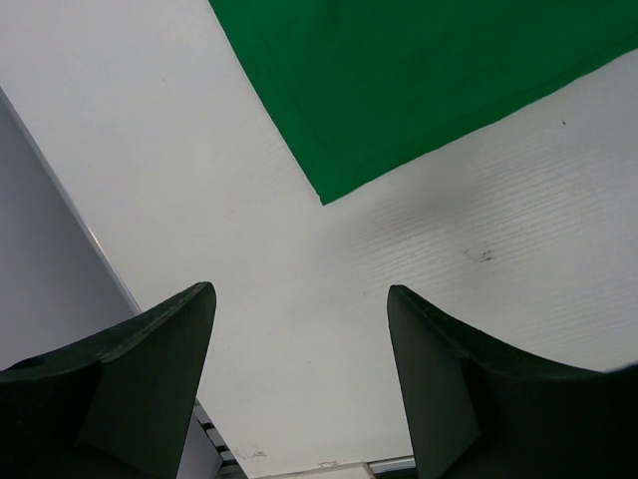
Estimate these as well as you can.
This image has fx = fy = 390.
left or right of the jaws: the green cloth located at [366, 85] Going by the photo, right.
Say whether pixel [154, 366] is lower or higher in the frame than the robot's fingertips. Pixel [154, 366] is lower in the frame.
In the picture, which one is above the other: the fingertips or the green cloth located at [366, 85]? In the picture, the green cloth located at [366, 85] is above the fingertips.
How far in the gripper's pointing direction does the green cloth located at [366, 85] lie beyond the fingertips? Roughly 135 mm ahead of the tips.
